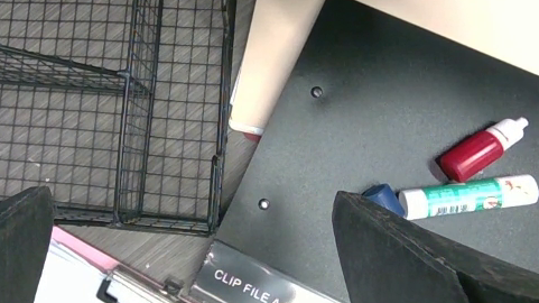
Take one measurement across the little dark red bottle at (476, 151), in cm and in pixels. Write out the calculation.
Physical size ≈ 6.3 cm
Edge pixels: (445, 173), (525, 119)
Apparent size = √((525 − 445)² + (173 − 119)²) = 97 px
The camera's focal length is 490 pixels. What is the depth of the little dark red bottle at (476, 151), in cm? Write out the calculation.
Distance = focal length × physical size / apparent size = 490 × 6.3 / 97 = 31.8 cm
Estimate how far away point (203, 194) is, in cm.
36.0
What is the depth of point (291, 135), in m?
0.342
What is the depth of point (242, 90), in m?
0.359
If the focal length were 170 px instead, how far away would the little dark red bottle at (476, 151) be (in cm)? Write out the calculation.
Distance = focal length × physical size / apparent size = 170 × 6.3 / 97 = 11.0 cm
